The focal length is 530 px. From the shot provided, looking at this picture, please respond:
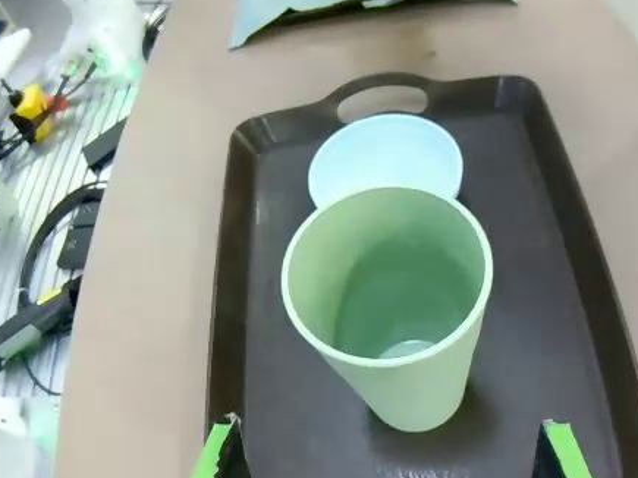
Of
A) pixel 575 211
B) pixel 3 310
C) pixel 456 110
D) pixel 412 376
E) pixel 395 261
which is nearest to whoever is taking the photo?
pixel 412 376

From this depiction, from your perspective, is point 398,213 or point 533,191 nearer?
point 398,213

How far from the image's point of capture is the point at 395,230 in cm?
25.8

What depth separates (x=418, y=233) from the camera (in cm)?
25.6

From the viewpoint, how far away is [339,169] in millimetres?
395

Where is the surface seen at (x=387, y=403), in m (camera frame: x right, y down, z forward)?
(0.033, 0.080, 0.248)

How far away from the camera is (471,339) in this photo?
0.684 feet

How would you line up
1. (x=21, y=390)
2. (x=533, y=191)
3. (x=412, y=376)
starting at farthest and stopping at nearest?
(x=21, y=390) > (x=533, y=191) > (x=412, y=376)

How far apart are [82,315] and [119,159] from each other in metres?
0.194

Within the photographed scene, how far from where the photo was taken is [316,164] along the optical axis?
0.401m

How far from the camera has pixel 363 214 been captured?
0.810 ft

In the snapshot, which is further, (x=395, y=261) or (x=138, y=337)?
(x=138, y=337)

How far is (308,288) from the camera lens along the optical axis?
242 mm

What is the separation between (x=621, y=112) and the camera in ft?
1.437

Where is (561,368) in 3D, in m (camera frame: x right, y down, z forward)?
(0.160, 0.086, 0.321)

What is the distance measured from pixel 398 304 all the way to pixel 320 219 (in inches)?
3.97

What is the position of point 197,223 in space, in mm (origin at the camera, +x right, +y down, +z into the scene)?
(-112, -15, 480)

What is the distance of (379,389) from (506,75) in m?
0.350

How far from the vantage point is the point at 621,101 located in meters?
0.444

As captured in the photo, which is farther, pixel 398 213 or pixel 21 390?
pixel 21 390

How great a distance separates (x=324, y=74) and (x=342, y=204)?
35.7 centimetres

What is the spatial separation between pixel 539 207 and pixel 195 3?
599 mm

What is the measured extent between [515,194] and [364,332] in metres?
0.187
